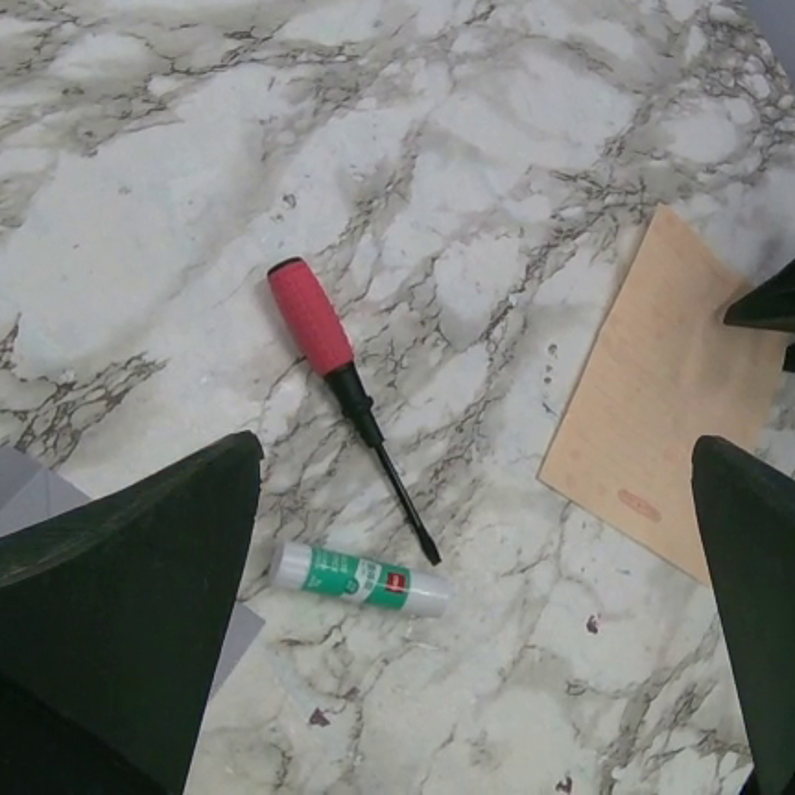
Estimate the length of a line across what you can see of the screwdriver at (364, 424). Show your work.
Real size ≈ 16.4 cm
Edges: (283, 261), (434, 565)
Size in pixels = √((434 − 283)² + (565 − 261)²) = 339 px
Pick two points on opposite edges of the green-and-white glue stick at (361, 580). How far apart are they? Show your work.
Real size ≈ 8.4 cm
Edges: (271, 561), (448, 599)
Size in pixels = √((448 − 271)² + (599 − 561)²) = 181 px
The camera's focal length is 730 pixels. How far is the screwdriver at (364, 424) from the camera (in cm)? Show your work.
Depth = focal length × real size ÷ size in pixels = 730 × 16.4 ÷ 339 = 35.3 cm
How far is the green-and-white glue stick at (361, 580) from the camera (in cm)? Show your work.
Depth = focal length × real size ÷ size in pixels = 730 × 8.4 ÷ 181 = 33.9 cm
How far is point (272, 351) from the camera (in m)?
0.345
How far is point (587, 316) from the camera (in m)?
0.447
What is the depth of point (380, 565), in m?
0.331
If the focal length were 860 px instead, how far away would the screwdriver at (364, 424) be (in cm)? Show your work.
Depth = focal length × real size ÷ size in pixels = 860 × 16.4 ÷ 339 = 41.6 cm
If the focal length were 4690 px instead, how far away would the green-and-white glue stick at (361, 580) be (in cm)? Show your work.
Depth = focal length × real size ÷ size in pixels = 4690 × 8.4 ÷ 181 = 217.7 cm
